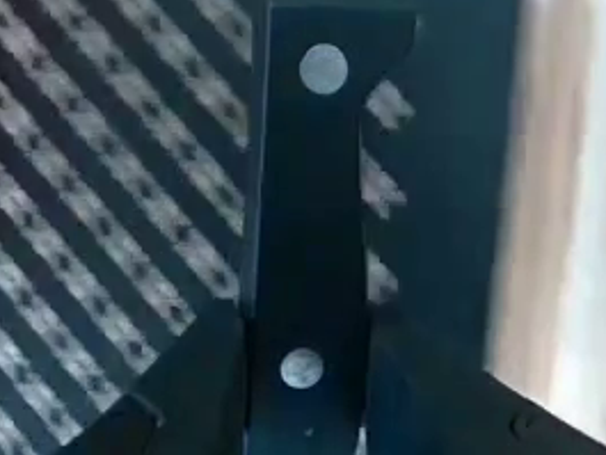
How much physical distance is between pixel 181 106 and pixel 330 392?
6.6cm

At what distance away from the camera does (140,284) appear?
5.57 inches

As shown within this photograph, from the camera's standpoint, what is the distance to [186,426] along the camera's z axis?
6.9 cm

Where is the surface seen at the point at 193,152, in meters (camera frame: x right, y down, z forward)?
(-0.021, -0.014, 0.139)

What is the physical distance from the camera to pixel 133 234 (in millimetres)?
141

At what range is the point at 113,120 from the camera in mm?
139

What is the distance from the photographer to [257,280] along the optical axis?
9.3cm

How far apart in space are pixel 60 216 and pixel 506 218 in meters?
0.08

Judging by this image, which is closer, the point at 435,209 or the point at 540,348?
the point at 435,209

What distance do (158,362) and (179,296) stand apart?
0.06 m

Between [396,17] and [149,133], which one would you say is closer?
[396,17]

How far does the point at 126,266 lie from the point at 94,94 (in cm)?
3.4

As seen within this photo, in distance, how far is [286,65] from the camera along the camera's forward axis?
87 millimetres

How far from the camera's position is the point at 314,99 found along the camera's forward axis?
89 millimetres

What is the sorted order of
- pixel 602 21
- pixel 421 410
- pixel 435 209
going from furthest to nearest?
pixel 602 21 > pixel 435 209 > pixel 421 410

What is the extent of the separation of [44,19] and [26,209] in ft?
0.12

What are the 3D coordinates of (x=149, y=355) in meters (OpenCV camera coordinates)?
(-0.030, 0.025, 0.142)

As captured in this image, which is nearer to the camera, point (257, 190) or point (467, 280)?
point (257, 190)

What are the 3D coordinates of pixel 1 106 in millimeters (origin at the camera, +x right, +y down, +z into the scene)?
(-60, -24, 142)

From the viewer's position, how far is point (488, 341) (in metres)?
0.14

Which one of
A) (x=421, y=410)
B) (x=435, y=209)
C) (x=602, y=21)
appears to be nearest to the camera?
(x=421, y=410)

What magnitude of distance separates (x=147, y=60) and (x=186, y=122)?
0.54 inches

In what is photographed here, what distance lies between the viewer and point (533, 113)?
263 mm
